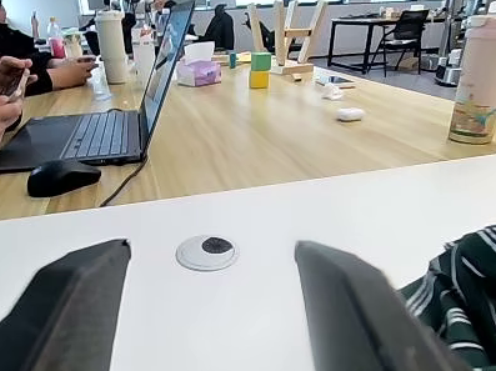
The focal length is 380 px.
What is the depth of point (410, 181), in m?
0.44
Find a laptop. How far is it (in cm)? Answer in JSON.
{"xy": [111, 136], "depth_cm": 63.2}
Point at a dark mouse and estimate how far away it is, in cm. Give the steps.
Pixel: (54, 179)
Edges: (27, 187), (89, 166)
Size in the image = √((89 − 27)² + (187 − 166)²) = 65 px
Real size ≈ 7.7 cm
Depth = focal length × real size / size in the image = 380 × 7.7 / 65 = 45.0 cm
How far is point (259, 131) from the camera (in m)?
0.65
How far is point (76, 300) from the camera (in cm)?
7.0
